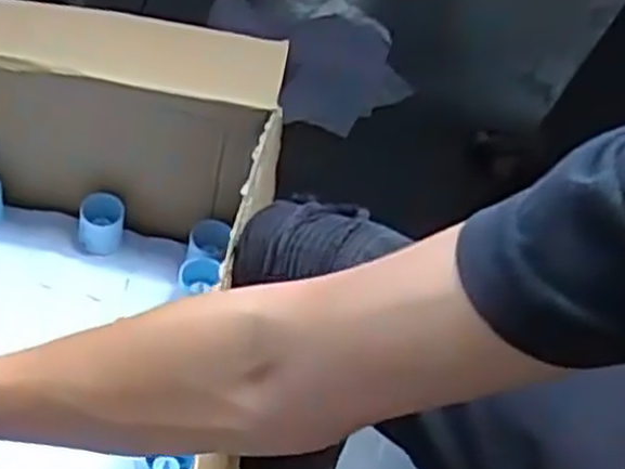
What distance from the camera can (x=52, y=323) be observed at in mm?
855

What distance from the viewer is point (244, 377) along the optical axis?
359mm

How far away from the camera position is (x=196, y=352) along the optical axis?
364 millimetres

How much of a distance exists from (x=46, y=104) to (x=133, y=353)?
51.1 cm

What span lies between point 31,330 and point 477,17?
49.31 inches

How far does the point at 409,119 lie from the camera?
4.883 feet

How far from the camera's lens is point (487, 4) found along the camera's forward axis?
1.802 meters

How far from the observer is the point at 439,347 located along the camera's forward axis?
315 millimetres

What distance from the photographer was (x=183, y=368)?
14.38 inches

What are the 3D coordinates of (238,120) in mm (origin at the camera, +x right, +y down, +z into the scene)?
(-78, -112, 807)

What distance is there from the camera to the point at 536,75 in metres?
1.587

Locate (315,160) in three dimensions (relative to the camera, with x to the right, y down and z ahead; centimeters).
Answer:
(-0.7, -11.4, 131.8)

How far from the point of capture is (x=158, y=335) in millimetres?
369

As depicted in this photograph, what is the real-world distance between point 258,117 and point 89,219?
244mm

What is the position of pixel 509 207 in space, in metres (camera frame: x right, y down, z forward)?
(0.067, -0.009, 0.324)
